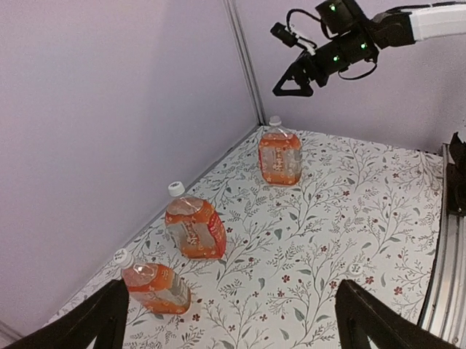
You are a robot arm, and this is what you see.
Is the orange-labelled bottle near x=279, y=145 too wide to grasp if the fingers open to 9 in? Answer in JSON.

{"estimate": false}

The white cap near x=124, y=258 stays where it is. Does the orange-labelled bottle need to move up or down in the image to get there? Answer in JSON.

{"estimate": "down"}

State whether the white cap near x=124, y=258 lies to the right or left of the orange-labelled bottle as seen in the image. Answer in JSON.

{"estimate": "left"}

Is the orange-labelled bottle a place that the white cap near x=124, y=258 reaches by moving closer to the camera or farther from the camera? Answer in JSON.

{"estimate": "farther"}

